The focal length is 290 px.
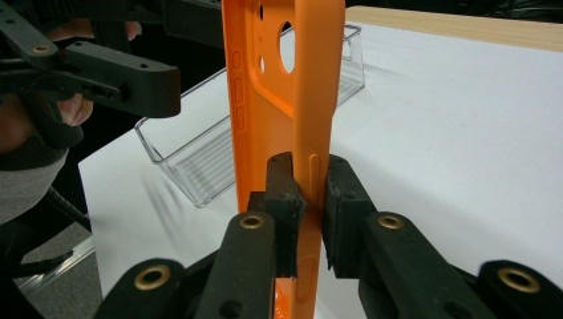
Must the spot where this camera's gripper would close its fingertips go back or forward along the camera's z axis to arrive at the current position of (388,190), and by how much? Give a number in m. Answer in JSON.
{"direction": "forward", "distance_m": 0.135}

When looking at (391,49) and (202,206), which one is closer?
(202,206)

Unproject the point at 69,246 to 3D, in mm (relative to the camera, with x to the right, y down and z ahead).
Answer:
(-855, 355, 1158)

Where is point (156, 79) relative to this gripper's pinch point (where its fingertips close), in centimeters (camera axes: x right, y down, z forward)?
(-6.1, -4.0, 0.7)

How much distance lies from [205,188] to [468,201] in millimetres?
248

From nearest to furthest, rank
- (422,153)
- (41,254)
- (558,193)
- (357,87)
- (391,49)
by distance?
(558,193)
(422,153)
(357,87)
(391,49)
(41,254)

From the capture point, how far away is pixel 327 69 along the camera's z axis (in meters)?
0.06

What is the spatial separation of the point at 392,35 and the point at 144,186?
1.335 ft

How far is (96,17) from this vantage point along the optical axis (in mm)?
160

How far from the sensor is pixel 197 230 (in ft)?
0.93

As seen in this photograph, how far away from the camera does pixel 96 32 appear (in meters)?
0.17

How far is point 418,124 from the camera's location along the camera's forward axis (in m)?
0.29

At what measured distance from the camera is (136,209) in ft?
1.08

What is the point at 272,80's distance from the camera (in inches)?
3.78

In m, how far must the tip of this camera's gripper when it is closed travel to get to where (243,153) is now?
0.04

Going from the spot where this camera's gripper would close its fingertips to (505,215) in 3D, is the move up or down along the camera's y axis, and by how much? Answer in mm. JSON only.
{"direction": "down", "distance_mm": 34}

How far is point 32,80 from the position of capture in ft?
0.40

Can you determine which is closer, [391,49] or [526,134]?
[526,134]

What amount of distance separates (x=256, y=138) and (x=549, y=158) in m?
0.24

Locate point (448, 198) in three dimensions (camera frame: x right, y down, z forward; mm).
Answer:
(131, 31, 226)

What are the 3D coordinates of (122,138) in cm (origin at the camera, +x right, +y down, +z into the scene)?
(-24.9, -3.2, 45.3)

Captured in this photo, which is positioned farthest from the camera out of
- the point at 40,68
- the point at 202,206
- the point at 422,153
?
the point at 202,206

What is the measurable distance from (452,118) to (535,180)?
0.09 m

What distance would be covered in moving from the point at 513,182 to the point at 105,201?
1.379 feet

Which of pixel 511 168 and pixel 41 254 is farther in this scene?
pixel 41 254

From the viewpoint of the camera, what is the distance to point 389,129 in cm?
29.7

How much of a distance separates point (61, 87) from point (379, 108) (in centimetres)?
28.8
